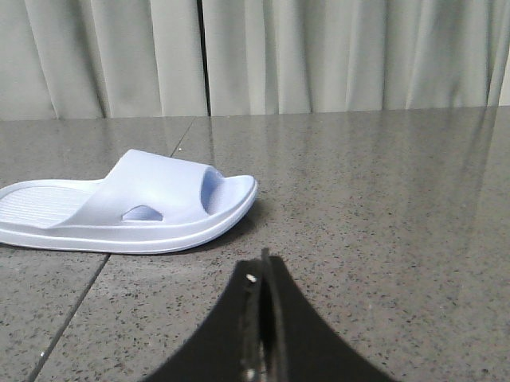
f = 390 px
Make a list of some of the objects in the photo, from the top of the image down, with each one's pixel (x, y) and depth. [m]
white curtain: [66, 59]; 0.711 m
white slipper: [147, 203]; 0.309 m

